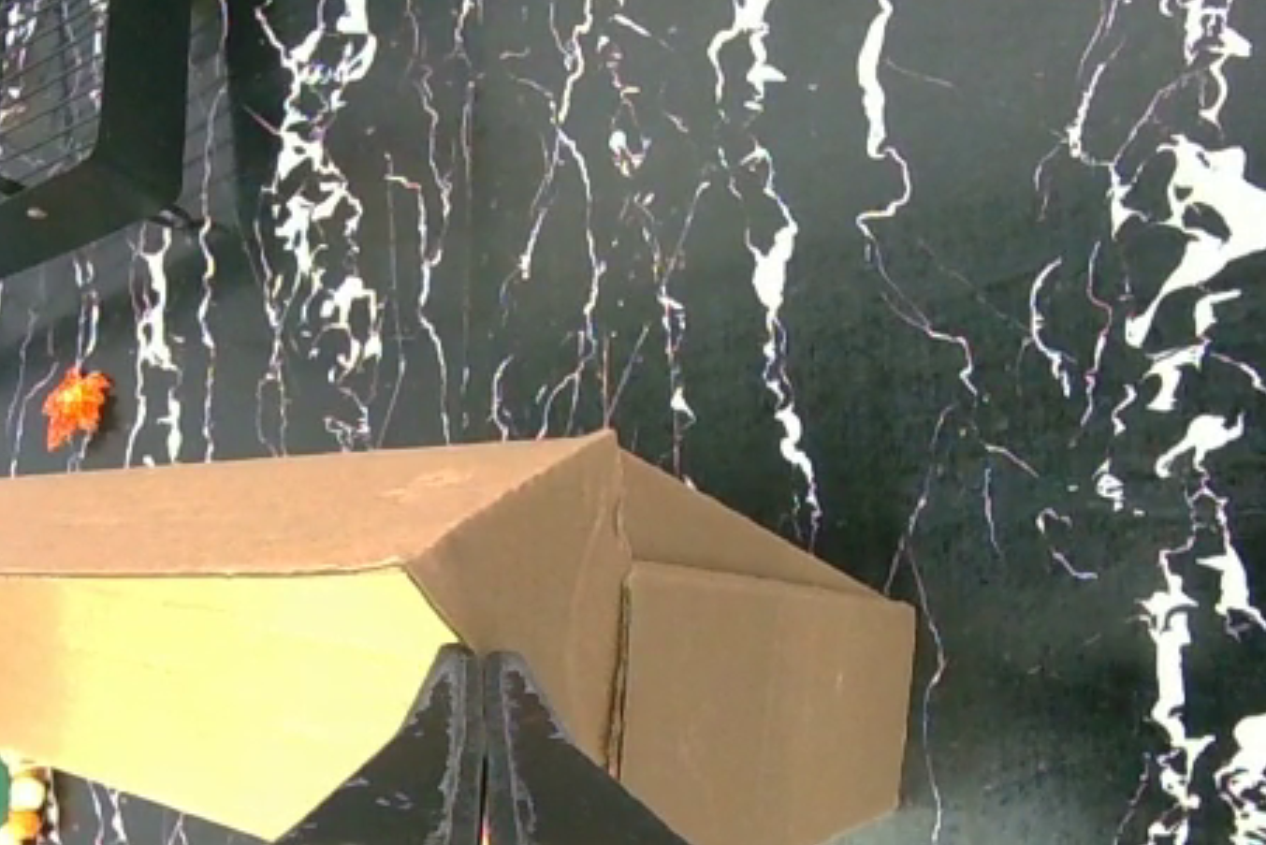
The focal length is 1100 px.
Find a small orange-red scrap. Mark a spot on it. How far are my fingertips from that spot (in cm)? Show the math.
Where the fingertips would meet: at (483, 675), depth ~ 14.9 cm
Small orange-red scrap: at (77, 400), depth ~ 56.6 cm
Ahead = object depth - fingertip depth = 56.6 - 14.9 = 41.7 cm
Right of the fingertips ~ -21.5 cm
Down from the fingertips ~ -8.7 cm
Total distance = sqrt(ahead**2 + right**2 + down**2) = sqrt(41.7**2 + (-21.5)**2 + (-8.7)**2) = 47.7 cm
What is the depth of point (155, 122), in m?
0.510
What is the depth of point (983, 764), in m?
0.311
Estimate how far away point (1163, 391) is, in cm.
29.6
